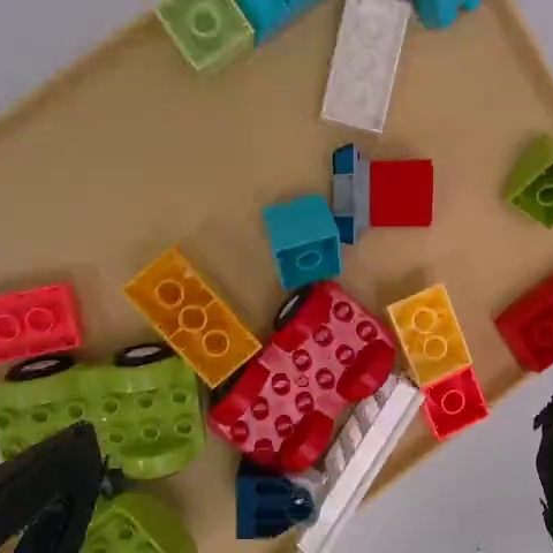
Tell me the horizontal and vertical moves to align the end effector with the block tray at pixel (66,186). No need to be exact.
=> Move the gripper 0.13m left and 0.02m up.
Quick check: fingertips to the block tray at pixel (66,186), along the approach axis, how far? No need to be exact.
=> 0.15m ahead.
